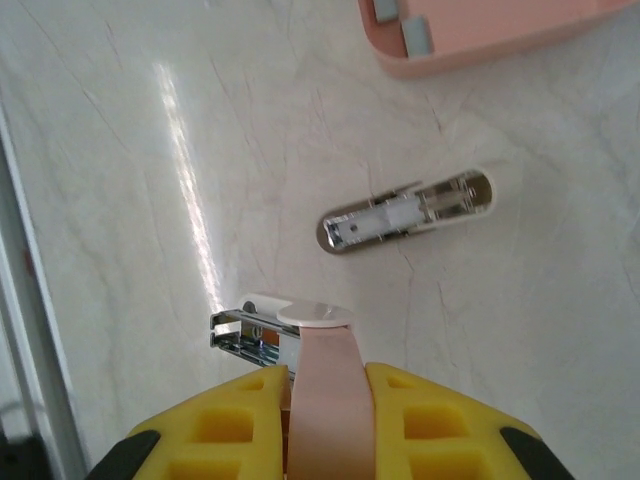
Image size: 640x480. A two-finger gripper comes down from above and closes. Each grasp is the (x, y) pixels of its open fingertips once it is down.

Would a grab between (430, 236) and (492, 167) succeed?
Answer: Yes

